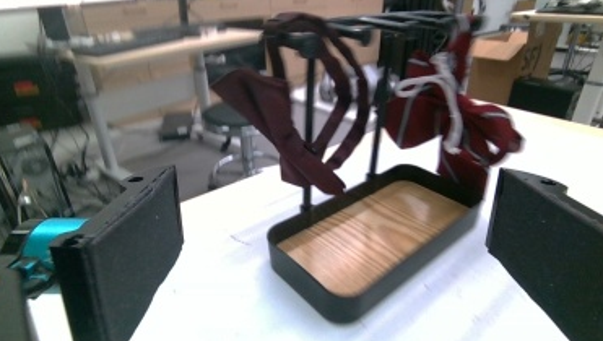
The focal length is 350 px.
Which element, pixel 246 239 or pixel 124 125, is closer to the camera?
pixel 246 239

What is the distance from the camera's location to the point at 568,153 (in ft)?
1.597

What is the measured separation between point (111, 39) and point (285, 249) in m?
1.459

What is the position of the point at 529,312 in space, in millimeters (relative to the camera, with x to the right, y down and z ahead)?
(166, 104, 259)

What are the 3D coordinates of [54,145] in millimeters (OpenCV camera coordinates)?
(-1523, -156, 2147)

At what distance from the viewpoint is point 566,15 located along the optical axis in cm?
161.7

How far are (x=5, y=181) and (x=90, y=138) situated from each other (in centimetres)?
107.9

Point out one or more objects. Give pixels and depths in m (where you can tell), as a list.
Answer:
- wooden-floored tray (377, 284): 0.250 m
- plain dark red bow tie (275, 120)

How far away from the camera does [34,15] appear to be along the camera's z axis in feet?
7.409

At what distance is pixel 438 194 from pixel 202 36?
1.441m

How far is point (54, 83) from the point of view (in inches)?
85.75

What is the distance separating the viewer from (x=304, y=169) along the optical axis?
29.3cm

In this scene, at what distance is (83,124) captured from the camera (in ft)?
7.901

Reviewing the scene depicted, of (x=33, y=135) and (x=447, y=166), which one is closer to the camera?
(x=447, y=166)

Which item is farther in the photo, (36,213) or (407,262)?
(36,213)

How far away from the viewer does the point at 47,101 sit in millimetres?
2223

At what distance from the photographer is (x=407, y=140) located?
15.10 inches

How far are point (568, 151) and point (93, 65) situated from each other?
127.9 cm
